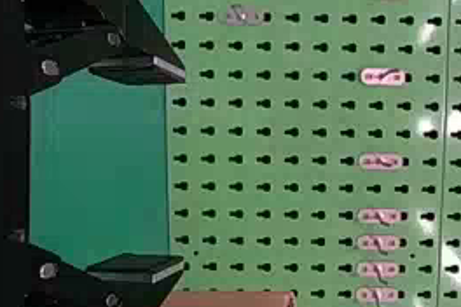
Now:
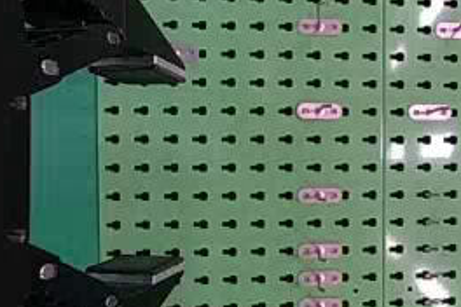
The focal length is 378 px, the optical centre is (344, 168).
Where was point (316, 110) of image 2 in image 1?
[379, 76]
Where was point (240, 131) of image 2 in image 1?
[302, 96]
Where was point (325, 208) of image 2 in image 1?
[385, 174]
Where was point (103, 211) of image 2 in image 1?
[172, 175]
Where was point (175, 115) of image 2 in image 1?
[239, 79]
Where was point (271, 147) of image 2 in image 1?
[333, 112]
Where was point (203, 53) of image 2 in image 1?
[268, 16]
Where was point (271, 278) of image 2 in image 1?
[331, 241]
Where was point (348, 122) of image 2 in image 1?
[411, 89]
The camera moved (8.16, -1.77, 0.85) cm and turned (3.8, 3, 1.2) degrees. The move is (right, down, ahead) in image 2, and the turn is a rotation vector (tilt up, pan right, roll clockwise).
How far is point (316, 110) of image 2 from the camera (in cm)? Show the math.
In image 1: (379, 76)
Lens distortion: small
Without the rotation = (379, 76) rotated by (-3.8, -3, -1.2) degrees = (357, 102)
Disparity in x = 357 - 316 = 41 px
Pixels from centre = 357 - 344 = 13 px
Depth = (focal length * move right - pixels from centre * move ahead) / disparity = (378 * 8.16 - 13 * 0.85) / 41 = (3084.48 - 11.05) / 41 = 3073.43 / 41 = 75.0 cm
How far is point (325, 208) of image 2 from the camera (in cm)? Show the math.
In image 1: (385, 174)
Lens distortion: small
Without the rotation = (385, 174) rotated by (-3.8, -3, -1.2) degrees = (366, 198)
Disparity in x = 366 - 325 = 41 px
Pixels from centre = 366 - 344 = 22 px
Depth = (focal length * move right - pixels from centre * move ahead) / disparity = (378 * 8.16 - 22 * 0.85) / 41 = (3084.48 - 18.7) / 41 = 3065.78 / 41 = 74.8 cm
